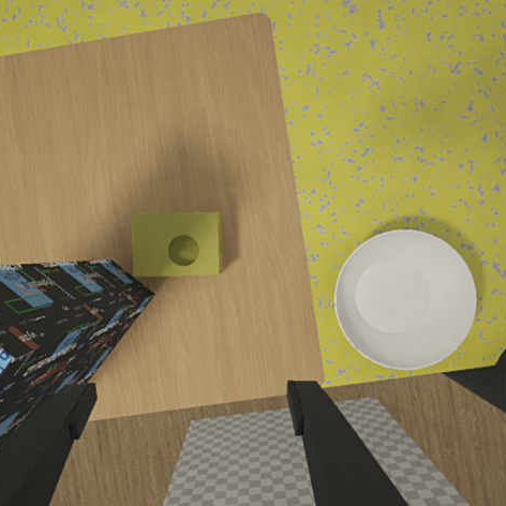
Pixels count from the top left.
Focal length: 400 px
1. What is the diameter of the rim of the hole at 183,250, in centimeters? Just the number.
2.8
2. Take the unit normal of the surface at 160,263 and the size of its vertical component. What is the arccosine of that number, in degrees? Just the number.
0
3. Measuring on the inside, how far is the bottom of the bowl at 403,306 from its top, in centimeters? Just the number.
3.0
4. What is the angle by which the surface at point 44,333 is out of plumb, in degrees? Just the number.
0
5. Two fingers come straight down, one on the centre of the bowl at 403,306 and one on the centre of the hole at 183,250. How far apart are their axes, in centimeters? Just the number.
19.9
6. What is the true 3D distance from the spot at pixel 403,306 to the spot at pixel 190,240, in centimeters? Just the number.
21.1
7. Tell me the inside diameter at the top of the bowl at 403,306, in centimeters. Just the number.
12.0
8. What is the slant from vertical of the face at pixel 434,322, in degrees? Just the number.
48
